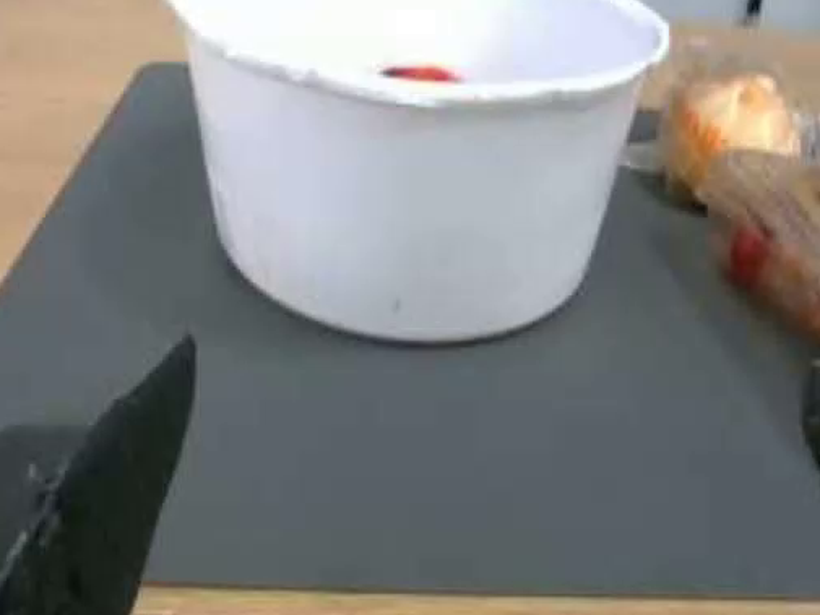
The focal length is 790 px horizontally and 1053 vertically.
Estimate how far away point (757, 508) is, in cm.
30.2
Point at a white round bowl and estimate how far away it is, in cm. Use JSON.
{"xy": [400, 210], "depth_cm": 31.6}
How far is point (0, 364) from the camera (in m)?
0.316
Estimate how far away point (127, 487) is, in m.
0.105
